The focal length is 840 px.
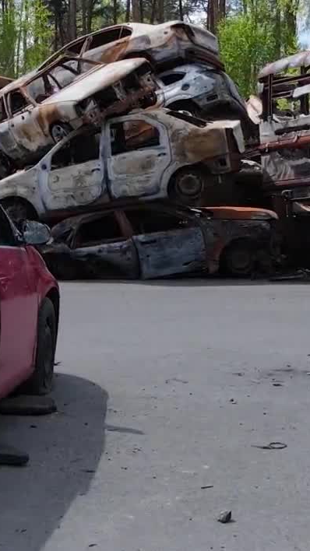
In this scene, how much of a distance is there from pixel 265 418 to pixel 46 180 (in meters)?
9.07

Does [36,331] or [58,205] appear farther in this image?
[58,205]

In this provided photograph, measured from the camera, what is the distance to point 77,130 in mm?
13605

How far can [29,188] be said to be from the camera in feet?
46.0

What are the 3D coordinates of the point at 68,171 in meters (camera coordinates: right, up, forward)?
(-1.41, 1.70, 13.66)

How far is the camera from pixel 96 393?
20.1ft

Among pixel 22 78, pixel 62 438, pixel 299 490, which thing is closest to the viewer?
pixel 299 490

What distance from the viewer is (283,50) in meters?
39.8

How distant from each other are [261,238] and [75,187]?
3.10 metres

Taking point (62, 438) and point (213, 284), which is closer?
point (62, 438)

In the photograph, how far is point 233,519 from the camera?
383cm

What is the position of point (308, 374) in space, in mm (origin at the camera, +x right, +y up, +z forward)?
(1213, -787, 6724)

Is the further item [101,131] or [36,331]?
[101,131]

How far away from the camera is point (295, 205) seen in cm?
1433

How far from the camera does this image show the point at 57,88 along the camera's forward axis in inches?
624

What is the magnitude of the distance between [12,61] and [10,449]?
102 feet

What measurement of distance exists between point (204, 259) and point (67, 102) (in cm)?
339

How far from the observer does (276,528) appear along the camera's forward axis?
12.3 ft

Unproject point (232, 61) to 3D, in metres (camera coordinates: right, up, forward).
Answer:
(3.63, 10.02, 39.29)

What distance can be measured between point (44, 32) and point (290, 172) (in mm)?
26173

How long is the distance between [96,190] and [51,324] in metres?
7.50

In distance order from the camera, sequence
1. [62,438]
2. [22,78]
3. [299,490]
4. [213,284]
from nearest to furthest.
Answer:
1. [299,490]
2. [62,438]
3. [213,284]
4. [22,78]

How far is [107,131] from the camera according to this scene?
1341cm
